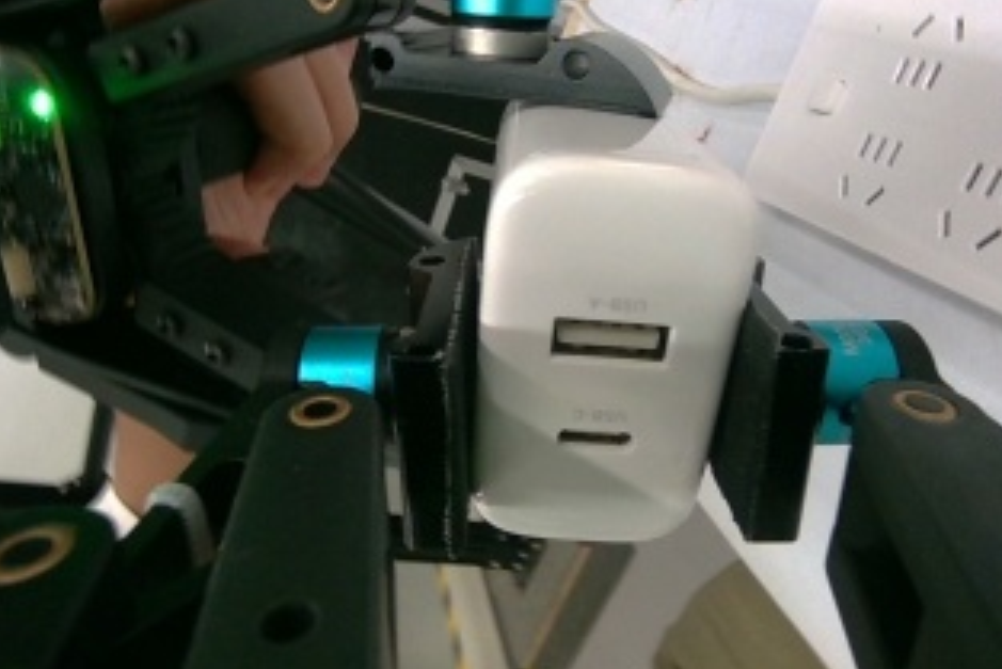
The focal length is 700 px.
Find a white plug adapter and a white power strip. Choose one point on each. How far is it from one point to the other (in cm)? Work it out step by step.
White plug adapter: pixel (622, 219), depth ≈ 8.2 cm
White power strip: pixel (977, 139), depth ≈ 19.4 cm
Difference in the image plane ≈ 12.3 cm
Depth difference = 19.4 - 8.2 = 11.2 cm
Straight-line distance = √(difference in the image plane² + depth difference²) = √(12.3² + 11.2²) = 16.6 cm
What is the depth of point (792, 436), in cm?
8.4
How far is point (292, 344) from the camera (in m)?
0.089
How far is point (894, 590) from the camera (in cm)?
6.7
